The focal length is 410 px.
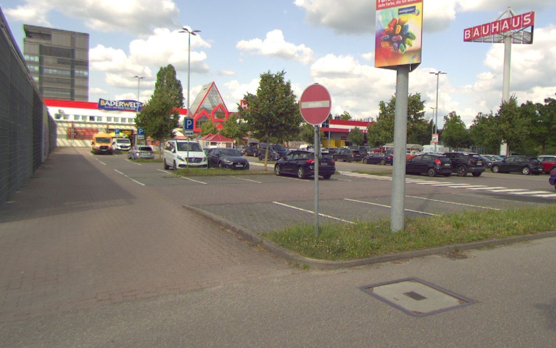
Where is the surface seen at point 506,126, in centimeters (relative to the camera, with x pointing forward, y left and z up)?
(3497, -2035, 403)

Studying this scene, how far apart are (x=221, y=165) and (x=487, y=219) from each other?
18.2 meters

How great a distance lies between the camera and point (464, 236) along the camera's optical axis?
21.5 ft

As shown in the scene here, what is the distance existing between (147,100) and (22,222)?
33.2 m

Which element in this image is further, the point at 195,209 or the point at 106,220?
the point at 195,209

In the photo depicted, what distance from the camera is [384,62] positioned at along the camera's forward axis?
22.4ft

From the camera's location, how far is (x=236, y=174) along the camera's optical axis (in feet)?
69.6

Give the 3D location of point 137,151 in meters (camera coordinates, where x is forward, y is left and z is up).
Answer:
(39.21, 13.15, 2.08)

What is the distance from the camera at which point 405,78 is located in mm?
6505

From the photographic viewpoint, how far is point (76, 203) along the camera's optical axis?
1034cm

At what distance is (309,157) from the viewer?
20.7 metres

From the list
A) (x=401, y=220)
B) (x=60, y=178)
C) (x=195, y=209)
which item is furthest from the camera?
(x=60, y=178)

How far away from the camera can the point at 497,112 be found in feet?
118

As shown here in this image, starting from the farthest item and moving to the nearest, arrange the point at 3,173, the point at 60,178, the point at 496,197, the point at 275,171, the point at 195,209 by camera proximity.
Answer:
1. the point at 275,171
2. the point at 60,178
3. the point at 496,197
4. the point at 3,173
5. the point at 195,209

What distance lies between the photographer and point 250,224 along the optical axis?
25.5 feet

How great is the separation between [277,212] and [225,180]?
8882 millimetres

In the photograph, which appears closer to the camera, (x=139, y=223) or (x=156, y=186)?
(x=139, y=223)

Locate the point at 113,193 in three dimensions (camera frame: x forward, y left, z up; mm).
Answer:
(12510, 4883, -559)

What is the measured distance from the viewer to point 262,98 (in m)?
23.2

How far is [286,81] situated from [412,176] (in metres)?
9.15

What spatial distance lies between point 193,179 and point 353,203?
8944 mm

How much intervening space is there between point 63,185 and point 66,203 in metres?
4.85

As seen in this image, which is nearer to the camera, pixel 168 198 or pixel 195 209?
pixel 195 209
